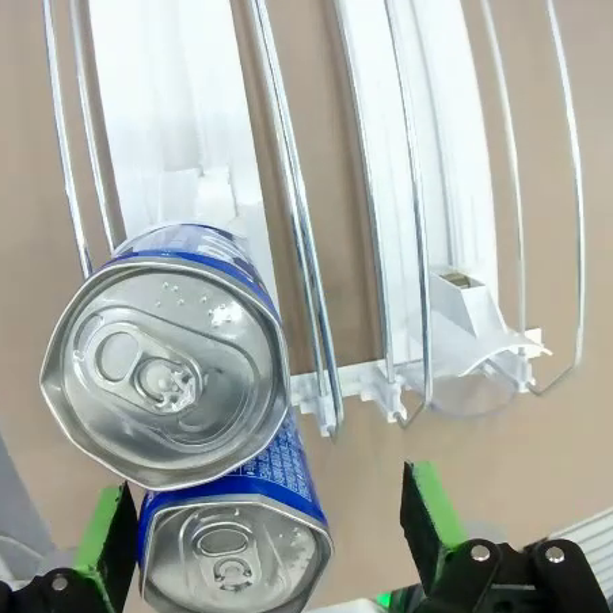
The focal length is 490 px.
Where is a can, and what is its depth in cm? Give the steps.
Position in the image: (163, 380)
Opposite edges: (58, 423), (273, 303)
Size in pixels = √((273 - 58)² + (423 - 303)²) = 246 px
Real size ≈ 5.2 cm
Depth = focal length · real size / size in pixels = 490 · 5.2 / 246 = 10.4 cm
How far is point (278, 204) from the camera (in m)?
0.221
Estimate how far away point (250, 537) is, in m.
0.114
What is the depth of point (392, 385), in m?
0.241
